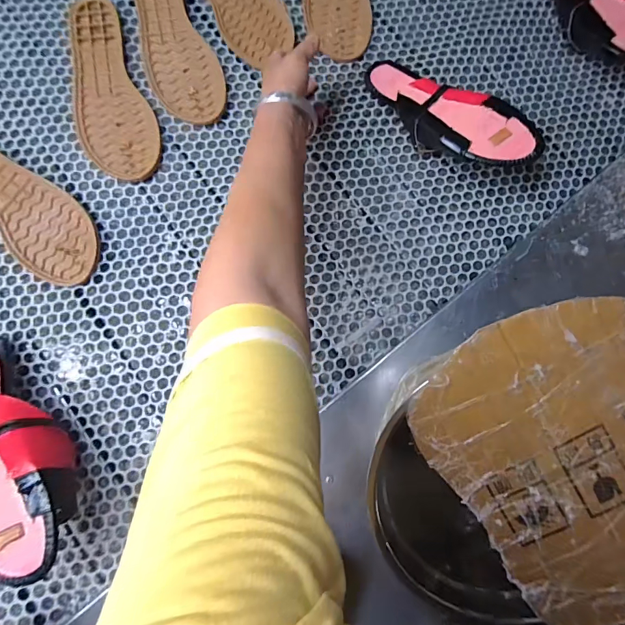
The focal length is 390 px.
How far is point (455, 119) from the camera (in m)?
0.449
